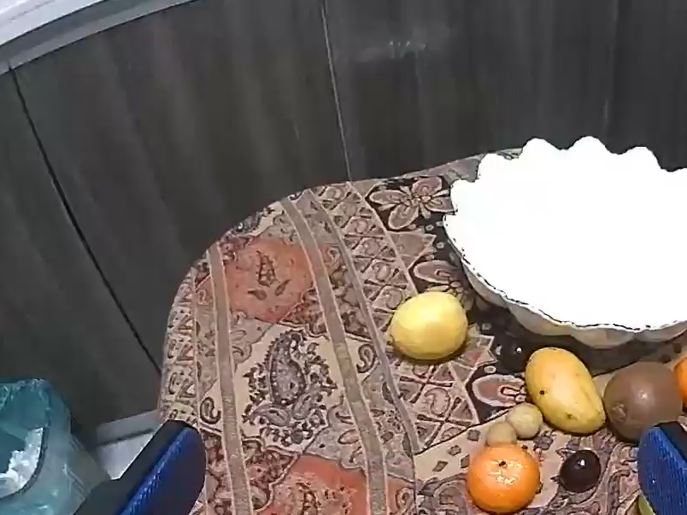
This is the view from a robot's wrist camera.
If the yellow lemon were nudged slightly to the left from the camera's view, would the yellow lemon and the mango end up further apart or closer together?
Further apart
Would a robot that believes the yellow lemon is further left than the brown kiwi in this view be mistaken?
No
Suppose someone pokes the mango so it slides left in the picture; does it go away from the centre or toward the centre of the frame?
Toward the centre
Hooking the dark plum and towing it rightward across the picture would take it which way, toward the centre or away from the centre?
Away from the centre
